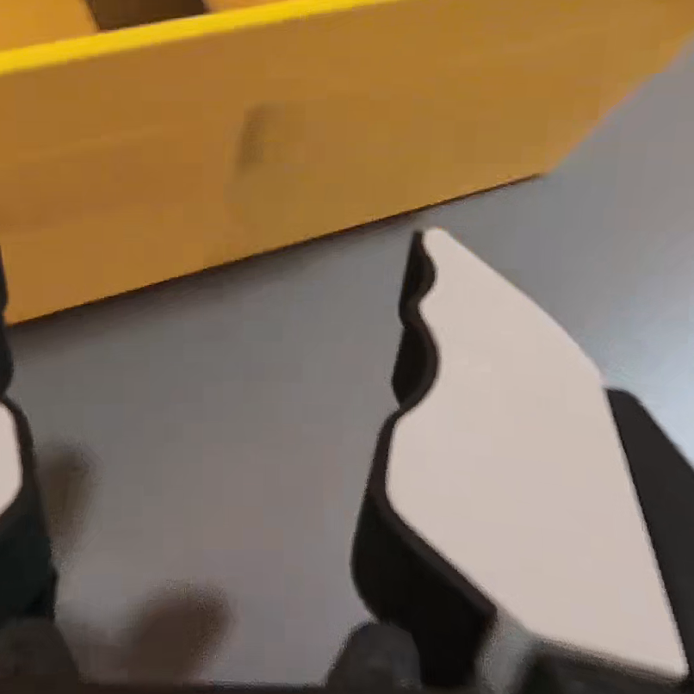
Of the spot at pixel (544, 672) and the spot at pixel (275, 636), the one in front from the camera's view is the spot at pixel (544, 672).
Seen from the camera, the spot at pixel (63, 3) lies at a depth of 237 millimeters.
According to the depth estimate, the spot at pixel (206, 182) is 151 millimeters from the camera.
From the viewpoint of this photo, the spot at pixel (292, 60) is 127 millimeters away.
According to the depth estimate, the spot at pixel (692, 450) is 224 millimeters from the camera.
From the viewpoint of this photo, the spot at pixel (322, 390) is 199 millimeters away.
